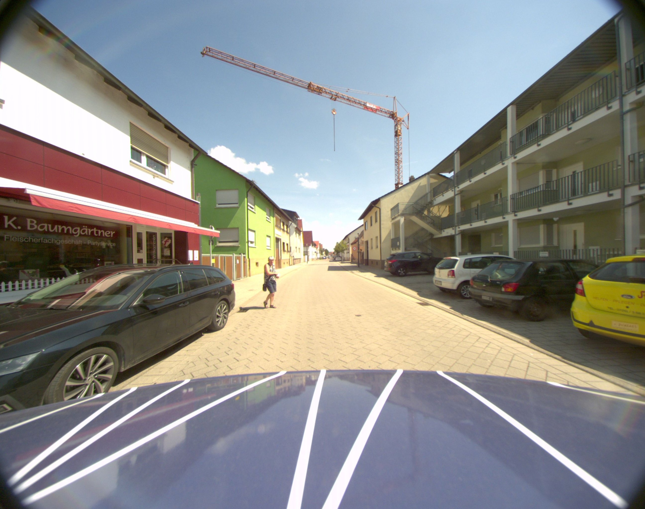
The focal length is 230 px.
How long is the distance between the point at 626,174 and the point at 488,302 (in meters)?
7.33

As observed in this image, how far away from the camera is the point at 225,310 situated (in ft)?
17.3

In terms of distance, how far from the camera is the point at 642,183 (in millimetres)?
8750

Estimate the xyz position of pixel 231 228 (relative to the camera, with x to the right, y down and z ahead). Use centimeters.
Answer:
(-687, -213, 1686)

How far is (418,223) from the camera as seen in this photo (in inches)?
801

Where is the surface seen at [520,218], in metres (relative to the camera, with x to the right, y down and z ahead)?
(10.07, -1.99, 11.57)

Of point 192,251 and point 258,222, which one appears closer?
point 192,251

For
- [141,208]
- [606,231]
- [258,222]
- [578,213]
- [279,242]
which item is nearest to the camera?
[141,208]

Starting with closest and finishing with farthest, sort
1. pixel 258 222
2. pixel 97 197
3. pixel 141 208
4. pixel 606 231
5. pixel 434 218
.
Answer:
pixel 97 197 < pixel 141 208 < pixel 606 231 < pixel 258 222 < pixel 434 218

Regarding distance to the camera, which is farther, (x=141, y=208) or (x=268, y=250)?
(x=268, y=250)

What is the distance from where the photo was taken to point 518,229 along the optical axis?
1206 centimetres

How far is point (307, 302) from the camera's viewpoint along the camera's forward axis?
329 inches

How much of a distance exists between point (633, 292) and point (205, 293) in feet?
23.7

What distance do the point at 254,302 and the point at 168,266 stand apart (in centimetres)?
440

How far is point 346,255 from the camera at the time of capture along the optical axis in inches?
2836

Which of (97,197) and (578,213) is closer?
(97,197)

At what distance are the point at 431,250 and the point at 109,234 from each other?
23407 millimetres

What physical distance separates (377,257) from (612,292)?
21856mm

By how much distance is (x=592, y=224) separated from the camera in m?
10.5

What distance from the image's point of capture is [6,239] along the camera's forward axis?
434 cm

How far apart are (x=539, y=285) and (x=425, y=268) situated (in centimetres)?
923

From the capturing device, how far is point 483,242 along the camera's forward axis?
17.8 m

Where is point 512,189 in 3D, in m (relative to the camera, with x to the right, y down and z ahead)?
(10.08, -3.59, 12.07)
